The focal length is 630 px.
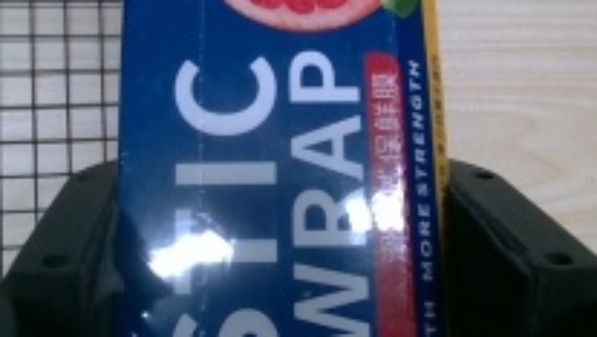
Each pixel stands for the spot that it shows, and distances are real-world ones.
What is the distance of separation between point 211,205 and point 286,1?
0.095 ft

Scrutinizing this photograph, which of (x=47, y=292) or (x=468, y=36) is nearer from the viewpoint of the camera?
(x=47, y=292)

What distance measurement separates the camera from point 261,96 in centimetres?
7.8

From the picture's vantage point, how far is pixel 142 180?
7.3 cm

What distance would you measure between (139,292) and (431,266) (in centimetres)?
3.5

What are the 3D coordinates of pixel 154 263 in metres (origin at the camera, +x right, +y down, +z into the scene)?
(-0.017, 0.011, 0.071)

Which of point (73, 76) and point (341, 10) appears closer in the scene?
point (341, 10)

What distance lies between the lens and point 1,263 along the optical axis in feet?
0.703

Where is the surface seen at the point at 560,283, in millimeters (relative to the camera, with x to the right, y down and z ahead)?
(28, 13, 72)

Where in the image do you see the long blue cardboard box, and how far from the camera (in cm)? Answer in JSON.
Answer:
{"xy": [278, 254], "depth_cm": 7.4}

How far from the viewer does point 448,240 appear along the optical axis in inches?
3.39

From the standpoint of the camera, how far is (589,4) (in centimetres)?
29.0

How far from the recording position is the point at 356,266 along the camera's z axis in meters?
0.075

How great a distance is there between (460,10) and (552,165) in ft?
0.250

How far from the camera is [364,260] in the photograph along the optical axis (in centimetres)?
7.6

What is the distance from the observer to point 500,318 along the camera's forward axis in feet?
0.253

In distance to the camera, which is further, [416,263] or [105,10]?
[105,10]

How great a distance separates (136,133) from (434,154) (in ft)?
0.123
